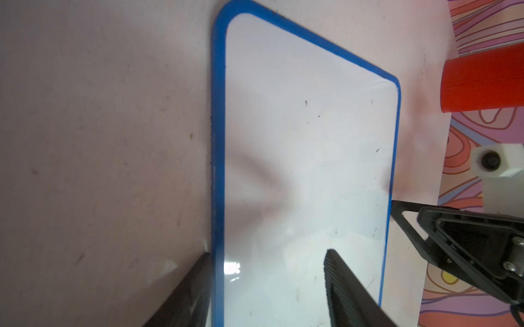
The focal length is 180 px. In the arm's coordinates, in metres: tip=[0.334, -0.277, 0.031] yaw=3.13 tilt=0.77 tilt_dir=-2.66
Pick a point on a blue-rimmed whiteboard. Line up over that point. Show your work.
Blue-rimmed whiteboard: pixel (306, 106)
Spot straight below the gripper: (242, 248)
Error right in the image: about 0.051 m
Error up in the image: about 0.081 m
Image right, in the arm's axes = (cos(yaw), sin(yaw)) = (cos(3.13), sin(3.13)) = (-1.000, 0.012)
Image up, in the arm's axes = (-sin(yaw), cos(yaw)) = (-0.012, -1.000)
Move = error right * image right + error up * image up = 0.051 * (-1.000, 0.012) + 0.081 * (-0.012, -1.000) = (-0.052, -0.080) m
New position = tip + move = (0.334, -0.277) + (-0.052, -0.080) = (0.282, -0.357) m
Distance to move = sqrt((-0.052)^2 + (-0.080)^2) = 0.095 m
Already lined up (within 0.02 m)? 0.095 >= 0.02, so no
